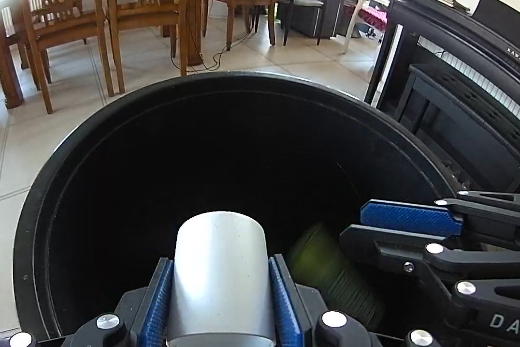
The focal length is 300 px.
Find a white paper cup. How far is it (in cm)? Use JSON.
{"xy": [221, 308], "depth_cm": 9.3}
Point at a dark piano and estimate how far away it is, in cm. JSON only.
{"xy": [449, 74], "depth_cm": 106.3}
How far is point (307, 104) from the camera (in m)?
0.243
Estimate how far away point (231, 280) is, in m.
0.100
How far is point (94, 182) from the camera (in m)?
0.178
